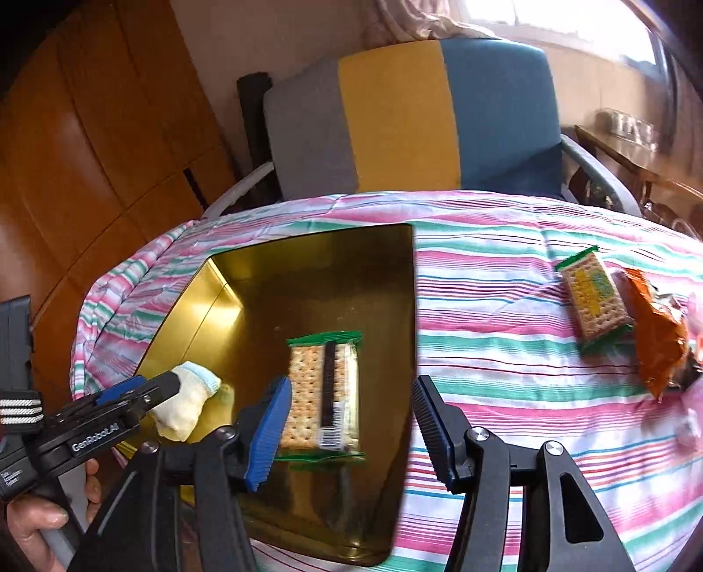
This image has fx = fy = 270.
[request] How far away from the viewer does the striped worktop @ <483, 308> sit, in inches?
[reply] About 8.9 in from the camera.
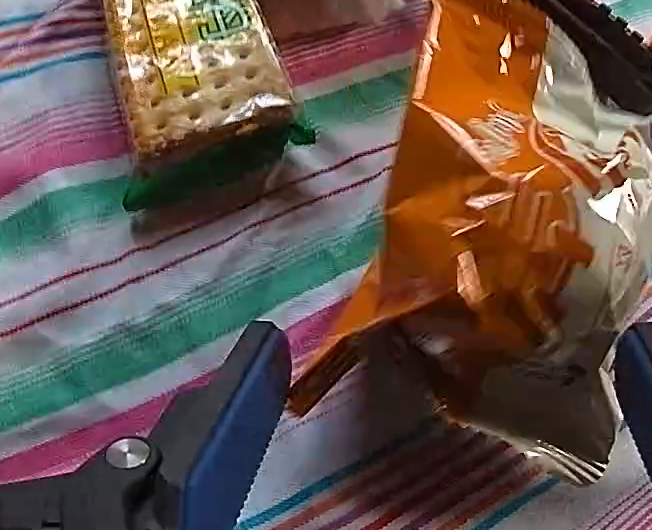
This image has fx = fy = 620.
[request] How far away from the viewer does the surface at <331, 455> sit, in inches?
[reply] About 5.7 in from the camera.
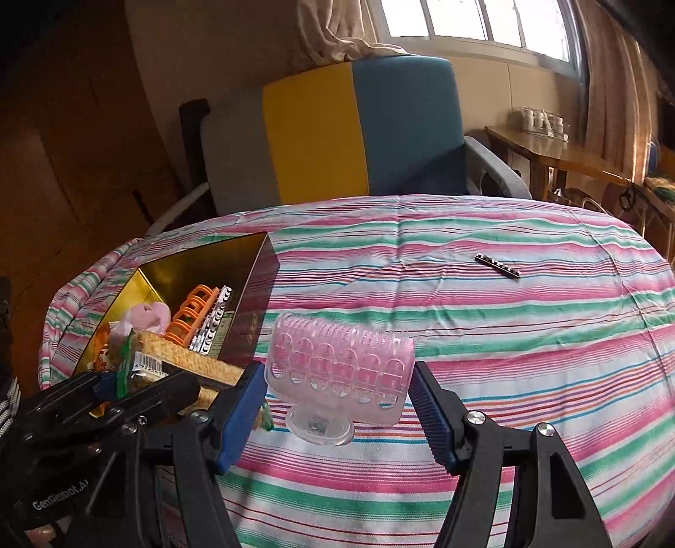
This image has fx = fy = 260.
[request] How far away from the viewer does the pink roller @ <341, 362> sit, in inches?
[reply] About 4.2 in from the camera.
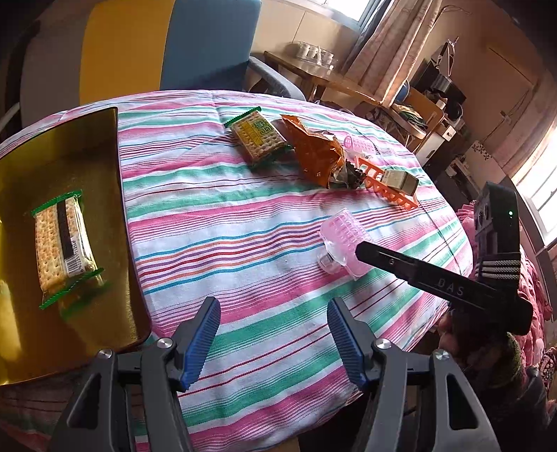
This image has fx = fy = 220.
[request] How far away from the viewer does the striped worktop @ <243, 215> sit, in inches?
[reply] About 8.2 in from the camera.
